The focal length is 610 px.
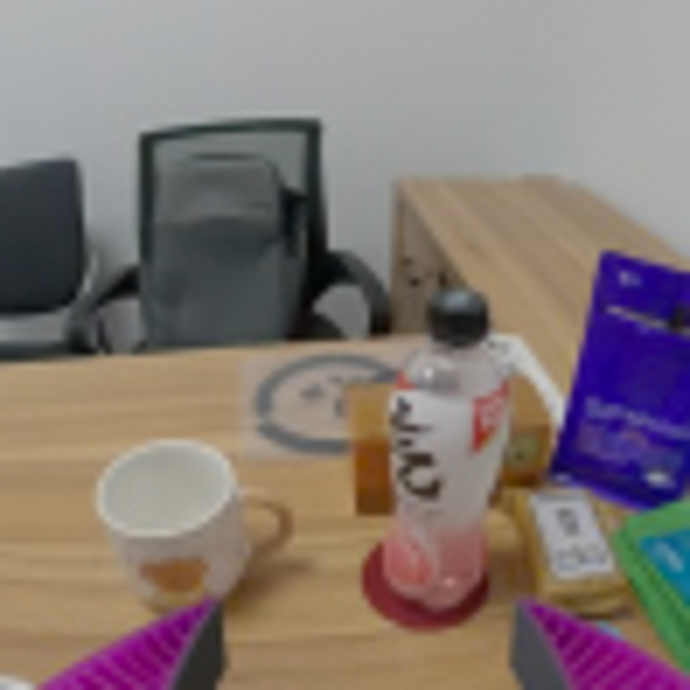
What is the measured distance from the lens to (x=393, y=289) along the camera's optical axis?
150.0 centimetres

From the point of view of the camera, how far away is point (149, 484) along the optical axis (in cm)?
39.6

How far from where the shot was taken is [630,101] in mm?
1122

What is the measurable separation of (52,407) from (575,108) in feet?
4.406

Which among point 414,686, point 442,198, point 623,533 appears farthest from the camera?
point 442,198

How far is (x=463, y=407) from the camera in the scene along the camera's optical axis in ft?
0.954

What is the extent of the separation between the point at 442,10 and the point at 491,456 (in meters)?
1.577

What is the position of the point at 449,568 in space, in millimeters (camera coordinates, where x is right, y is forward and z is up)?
(62, 345, -133)

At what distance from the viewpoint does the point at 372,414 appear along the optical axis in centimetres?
45.1

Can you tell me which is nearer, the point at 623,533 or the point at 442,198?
the point at 623,533

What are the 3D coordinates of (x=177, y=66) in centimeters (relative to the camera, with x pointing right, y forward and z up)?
(-46.4, 151.3, 77.2)

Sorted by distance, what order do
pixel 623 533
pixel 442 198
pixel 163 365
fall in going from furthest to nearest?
1. pixel 442 198
2. pixel 163 365
3. pixel 623 533

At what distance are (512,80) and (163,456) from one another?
160.9cm

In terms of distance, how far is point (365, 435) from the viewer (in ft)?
1.414

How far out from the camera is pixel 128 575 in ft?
1.153

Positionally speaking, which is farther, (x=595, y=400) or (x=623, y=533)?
(x=595, y=400)

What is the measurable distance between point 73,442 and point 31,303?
1.067 metres

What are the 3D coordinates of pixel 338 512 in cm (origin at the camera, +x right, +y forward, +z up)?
(-0.6, 46.1, -12.9)

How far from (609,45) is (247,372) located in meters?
1.117

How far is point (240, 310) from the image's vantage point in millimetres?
1201

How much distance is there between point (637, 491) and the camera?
44.7 cm

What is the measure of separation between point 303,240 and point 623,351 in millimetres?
922

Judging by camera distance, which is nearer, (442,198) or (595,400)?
(595,400)
